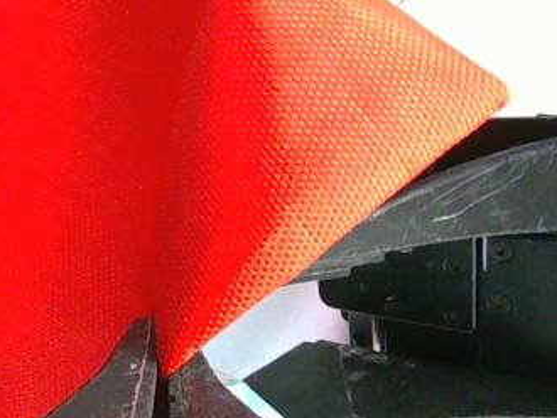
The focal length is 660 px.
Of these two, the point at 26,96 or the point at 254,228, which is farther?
the point at 26,96

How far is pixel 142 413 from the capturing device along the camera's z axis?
0.087 meters

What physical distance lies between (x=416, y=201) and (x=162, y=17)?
6.7cm

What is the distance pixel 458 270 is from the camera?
0.189 metres

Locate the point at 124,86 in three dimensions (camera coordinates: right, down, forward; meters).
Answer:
(-0.030, -0.024, 0.129)

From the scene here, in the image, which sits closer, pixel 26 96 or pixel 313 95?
pixel 313 95

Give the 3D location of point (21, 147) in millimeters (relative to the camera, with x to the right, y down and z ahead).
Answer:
(-56, -14, 139)

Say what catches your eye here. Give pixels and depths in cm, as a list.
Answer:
- red fabric pouch [66, 142]: 13.5 cm

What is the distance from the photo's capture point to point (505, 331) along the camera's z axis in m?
0.188

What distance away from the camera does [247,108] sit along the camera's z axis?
10.7 cm

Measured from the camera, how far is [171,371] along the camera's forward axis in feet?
0.353

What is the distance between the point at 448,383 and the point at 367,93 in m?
0.105

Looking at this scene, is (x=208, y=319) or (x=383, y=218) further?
(x=383, y=218)

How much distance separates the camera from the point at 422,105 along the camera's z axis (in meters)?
0.112

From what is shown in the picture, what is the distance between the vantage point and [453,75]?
0.372 ft

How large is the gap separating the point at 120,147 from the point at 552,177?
0.300ft

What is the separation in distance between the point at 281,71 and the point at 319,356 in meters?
0.118

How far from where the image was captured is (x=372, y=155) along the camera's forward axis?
0.110 metres
